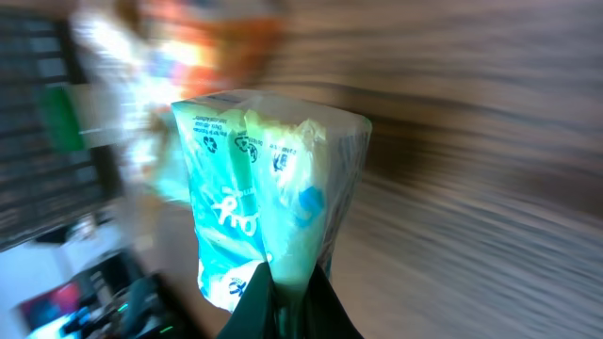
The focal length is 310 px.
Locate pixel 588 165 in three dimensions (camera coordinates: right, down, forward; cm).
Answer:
(7.4, -0.1, 7.8)

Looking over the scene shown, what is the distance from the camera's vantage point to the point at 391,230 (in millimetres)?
130

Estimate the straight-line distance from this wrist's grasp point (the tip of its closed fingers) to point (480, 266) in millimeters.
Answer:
65

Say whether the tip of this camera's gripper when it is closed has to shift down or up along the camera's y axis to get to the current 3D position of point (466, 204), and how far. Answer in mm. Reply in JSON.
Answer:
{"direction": "up", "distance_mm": 22}

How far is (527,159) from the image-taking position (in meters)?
0.09

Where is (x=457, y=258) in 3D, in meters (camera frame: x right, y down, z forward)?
(0.058, 0.033, 0.111)

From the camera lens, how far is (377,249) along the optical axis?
0.456ft

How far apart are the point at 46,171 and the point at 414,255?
594 mm

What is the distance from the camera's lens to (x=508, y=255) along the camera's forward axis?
0.321ft

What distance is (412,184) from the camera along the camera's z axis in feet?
0.38

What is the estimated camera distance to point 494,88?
88mm

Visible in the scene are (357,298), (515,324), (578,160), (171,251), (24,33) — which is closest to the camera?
(578,160)

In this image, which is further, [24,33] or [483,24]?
[24,33]

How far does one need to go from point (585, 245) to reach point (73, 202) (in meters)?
0.66

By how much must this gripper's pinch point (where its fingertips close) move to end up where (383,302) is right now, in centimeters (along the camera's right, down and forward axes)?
(4.1, 2.9, 5.0)

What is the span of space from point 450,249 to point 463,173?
3.0cm

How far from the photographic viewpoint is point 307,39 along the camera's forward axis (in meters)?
0.14

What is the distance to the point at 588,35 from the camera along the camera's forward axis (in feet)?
0.23

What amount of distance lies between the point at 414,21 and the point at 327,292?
0.289 ft

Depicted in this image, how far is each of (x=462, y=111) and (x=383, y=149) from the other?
33 mm

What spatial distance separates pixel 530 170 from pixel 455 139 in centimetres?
2.3

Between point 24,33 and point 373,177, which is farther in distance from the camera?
point 24,33

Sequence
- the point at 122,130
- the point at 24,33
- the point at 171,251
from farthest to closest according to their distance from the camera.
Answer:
the point at 24,33
the point at 171,251
the point at 122,130

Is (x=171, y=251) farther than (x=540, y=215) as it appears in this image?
Yes

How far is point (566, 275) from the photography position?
0.288 feet

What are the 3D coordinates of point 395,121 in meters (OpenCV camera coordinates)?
(0.036, -0.018, 0.115)

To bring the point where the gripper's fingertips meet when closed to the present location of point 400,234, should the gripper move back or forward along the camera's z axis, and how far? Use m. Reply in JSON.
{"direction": "forward", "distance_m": 0.032}
